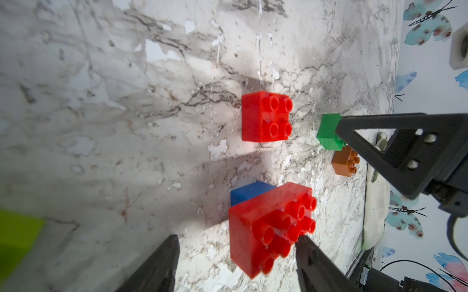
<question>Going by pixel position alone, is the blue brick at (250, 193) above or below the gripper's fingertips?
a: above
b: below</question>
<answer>a: above</answer>
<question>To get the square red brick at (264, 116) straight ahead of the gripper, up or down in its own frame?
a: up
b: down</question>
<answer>a: up</answer>
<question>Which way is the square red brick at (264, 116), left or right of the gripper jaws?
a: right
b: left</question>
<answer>a: right</answer>
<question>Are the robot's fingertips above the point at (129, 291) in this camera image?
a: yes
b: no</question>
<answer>a: yes</answer>
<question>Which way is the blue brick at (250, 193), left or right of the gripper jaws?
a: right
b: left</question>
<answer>a: right</answer>
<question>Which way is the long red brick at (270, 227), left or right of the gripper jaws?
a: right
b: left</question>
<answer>a: right</answer>
